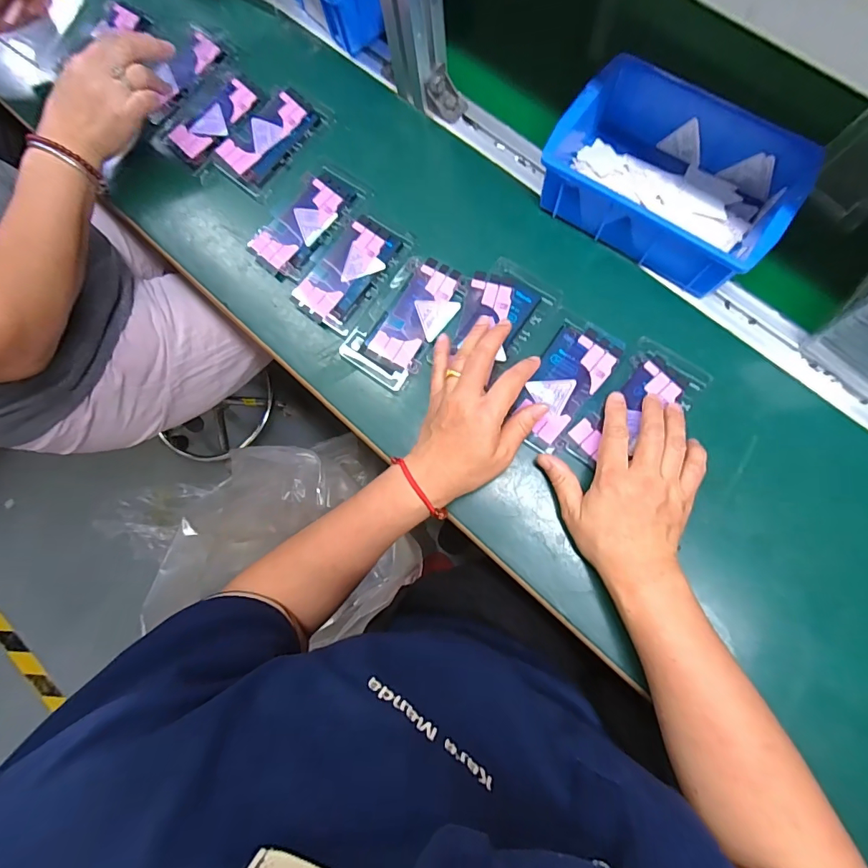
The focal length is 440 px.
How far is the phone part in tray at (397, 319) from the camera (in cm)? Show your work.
Opposite edges: (446, 264), (366, 374)
Real span ~ 13.2 cm
Span in pixels = sqrt((446 - 366)**2 + (374 - 264)**2) = 136 px
Distance = focal length * real span / span in pixels = 440 * 13.2 / 136 = 42.7 cm
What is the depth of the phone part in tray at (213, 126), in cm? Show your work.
Opposite edges: (243, 80), (171, 155)
Real span ~ 11.5 cm
Span in pixels = sqrt((243 - 171)**2 + (155 - 80)**2) = 104 px
Distance = focal length * real span / span in pixels = 440 * 11.5 / 104 = 48.7 cm
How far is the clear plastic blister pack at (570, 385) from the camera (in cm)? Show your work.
Opposite edges: (600, 331), (525, 443)
Real span ~ 12.3 cm
Span in pixels = sqrt((600 - 525)**2 + (443 - 331)**2) = 135 px
Distance = focal length * real span / span in pixels = 440 * 12.3 / 135 = 40.1 cm
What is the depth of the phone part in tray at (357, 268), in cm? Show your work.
Opposite edges: (379, 224), (314, 320)
Real span ~ 11.7 cm
Span in pixels = sqrt((379 - 314)**2 + (320 - 224)**2) = 116 px
Distance = focal length * real span / span in pixels = 440 * 11.7 / 116 = 44.4 cm
